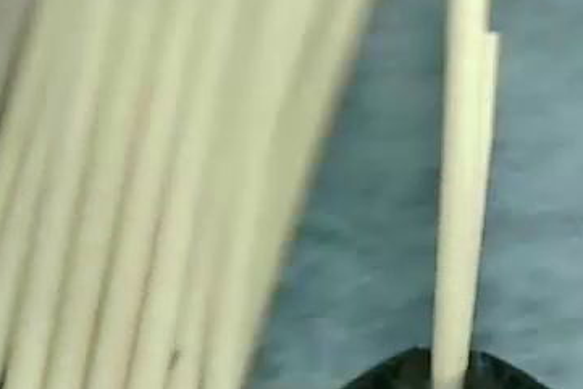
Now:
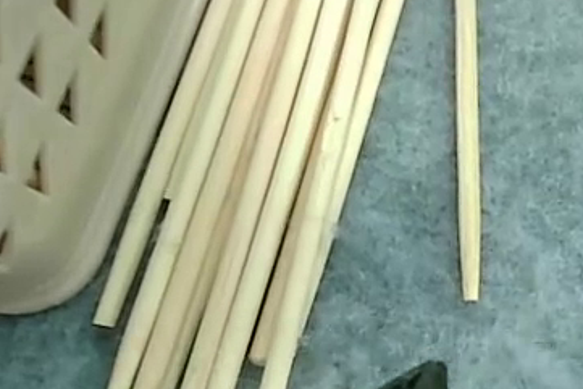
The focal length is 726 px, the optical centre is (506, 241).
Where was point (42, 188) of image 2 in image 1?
out of view
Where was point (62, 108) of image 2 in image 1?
out of view
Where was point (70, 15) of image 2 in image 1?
out of view
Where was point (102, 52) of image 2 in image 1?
out of view
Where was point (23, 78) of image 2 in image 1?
out of view
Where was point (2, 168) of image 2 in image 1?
out of view
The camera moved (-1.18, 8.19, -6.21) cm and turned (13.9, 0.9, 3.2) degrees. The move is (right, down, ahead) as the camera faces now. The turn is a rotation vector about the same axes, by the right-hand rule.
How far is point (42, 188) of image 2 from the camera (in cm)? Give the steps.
Match in image 1: out of view, so can't triangulate
Depth by eye ≈ 15.0 cm
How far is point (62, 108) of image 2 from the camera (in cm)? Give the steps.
Match in image 1: out of view, so can't triangulate
Depth by eye ≈ 15.0 cm
